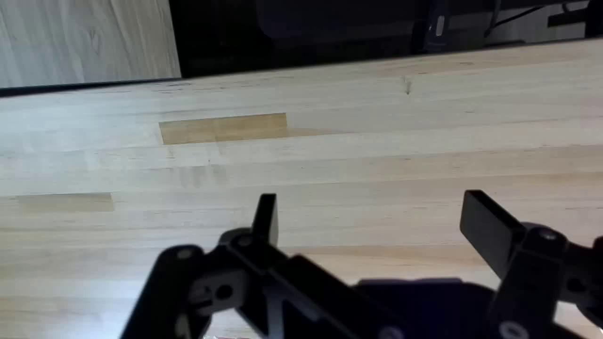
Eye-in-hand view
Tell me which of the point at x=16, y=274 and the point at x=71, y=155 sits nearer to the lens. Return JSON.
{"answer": "point at x=71, y=155"}

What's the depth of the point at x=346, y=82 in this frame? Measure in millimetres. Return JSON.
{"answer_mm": 439}

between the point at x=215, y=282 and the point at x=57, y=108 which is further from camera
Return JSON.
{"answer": "point at x=57, y=108"}

